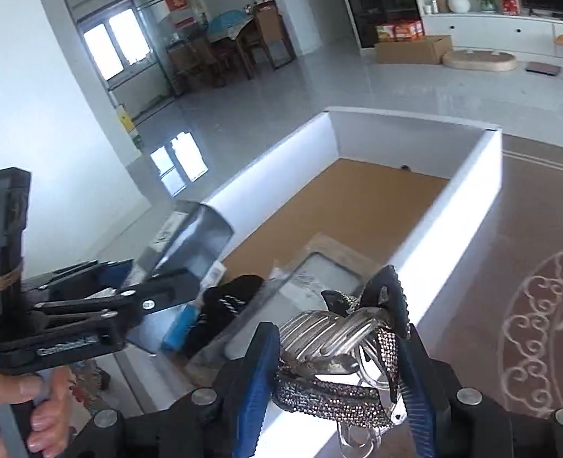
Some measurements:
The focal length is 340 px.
How far from the surface at column 179, row 18 is the surface at column 241, row 6?
1.24 m
Can you measure the surface at column 119, row 14 to the surface at column 179, row 437?
6.04 m
I'd like the distance from the camera to the surface at column 119, row 14.
4.19 m
I need to know which is nearer the camera, the surface at column 179, row 18 or the surface at column 440, row 445.
the surface at column 440, row 445
Which one is more distant from the lens: the surface at column 179, row 437 or the surface at column 185, row 55?
the surface at column 185, row 55
quick q: the surface at column 241, row 6 under 2.1 m from the cam?
no
Looking at this photo, what's the depth of the surface at column 539, row 400?
0.20 m
